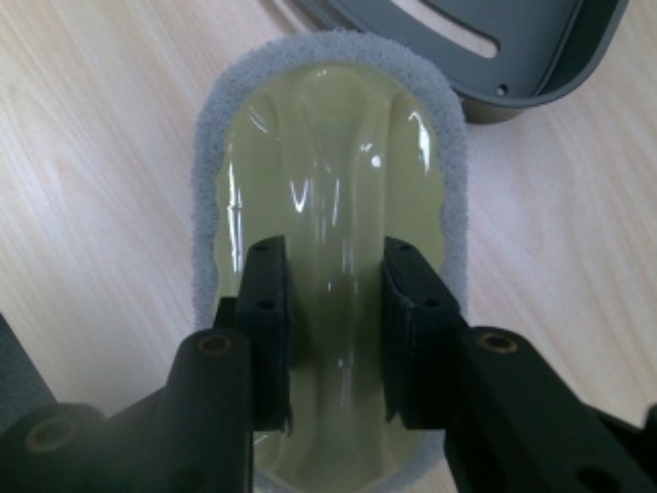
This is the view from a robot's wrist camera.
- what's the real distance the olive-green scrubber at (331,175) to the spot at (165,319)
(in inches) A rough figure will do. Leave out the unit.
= 6
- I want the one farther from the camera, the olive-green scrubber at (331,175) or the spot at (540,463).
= olive-green scrubber at (331,175)
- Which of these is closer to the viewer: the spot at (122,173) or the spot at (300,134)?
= spot at (300,134)
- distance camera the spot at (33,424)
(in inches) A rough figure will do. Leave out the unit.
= 2
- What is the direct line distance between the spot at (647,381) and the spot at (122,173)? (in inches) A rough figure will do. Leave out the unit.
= 10
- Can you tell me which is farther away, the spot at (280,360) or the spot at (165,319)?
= spot at (165,319)
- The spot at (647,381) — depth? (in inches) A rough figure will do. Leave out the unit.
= 8
